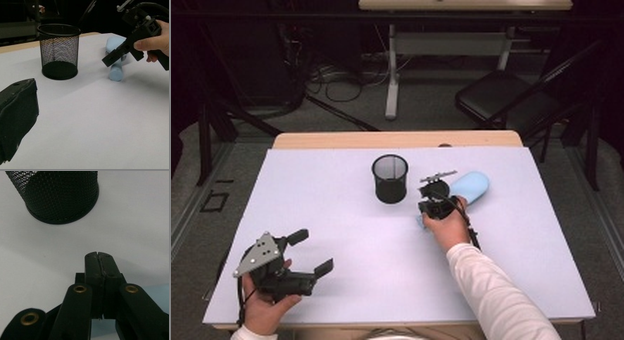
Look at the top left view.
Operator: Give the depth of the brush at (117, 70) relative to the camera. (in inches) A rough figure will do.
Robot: About 14 in.
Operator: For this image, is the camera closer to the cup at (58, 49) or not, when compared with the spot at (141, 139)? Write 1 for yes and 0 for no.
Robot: 0
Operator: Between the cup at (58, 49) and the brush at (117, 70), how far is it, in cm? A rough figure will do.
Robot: About 14 cm.
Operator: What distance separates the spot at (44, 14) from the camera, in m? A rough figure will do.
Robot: About 2.01 m.
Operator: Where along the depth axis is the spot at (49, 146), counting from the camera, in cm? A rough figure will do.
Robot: About 21 cm.
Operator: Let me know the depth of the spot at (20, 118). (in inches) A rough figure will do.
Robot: About 3 in.
